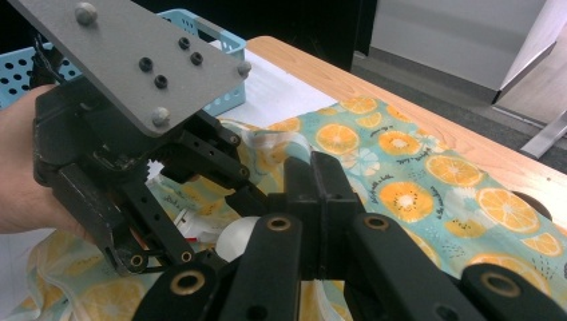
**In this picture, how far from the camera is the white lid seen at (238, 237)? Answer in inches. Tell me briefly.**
Looking through the camera, the white lid seen at (238, 237) is about 6.7 inches away.

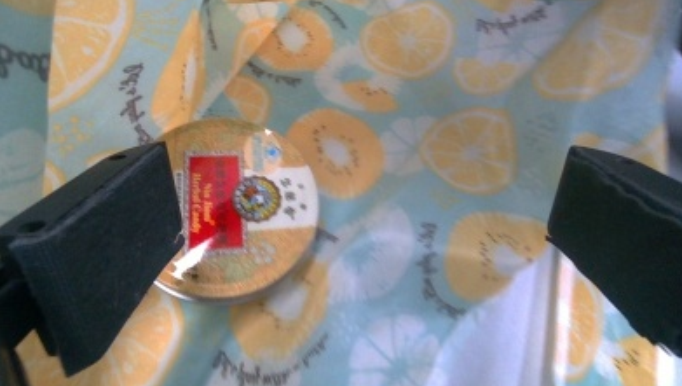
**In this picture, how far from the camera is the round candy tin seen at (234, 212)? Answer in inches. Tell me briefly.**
Looking through the camera, the round candy tin seen at (234, 212) is about 5.4 inches away.

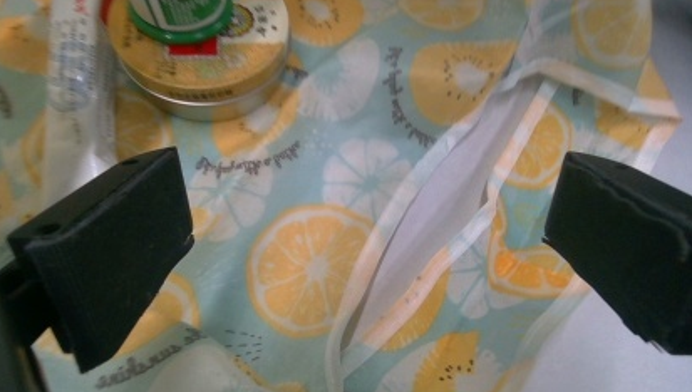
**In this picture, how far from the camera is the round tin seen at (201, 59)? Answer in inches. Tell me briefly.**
Looking through the camera, the round tin seen at (201, 59) is about 5.5 inches away.

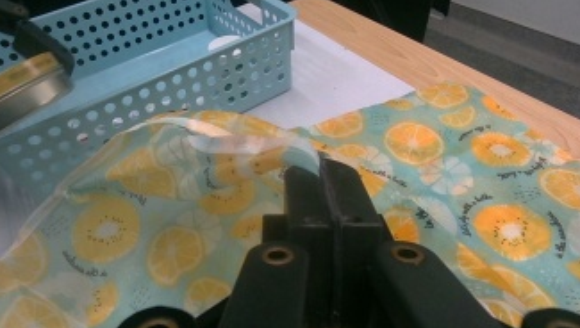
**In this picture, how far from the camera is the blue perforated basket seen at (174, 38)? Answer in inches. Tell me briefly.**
Looking through the camera, the blue perforated basket seen at (174, 38) is about 20.3 inches away.

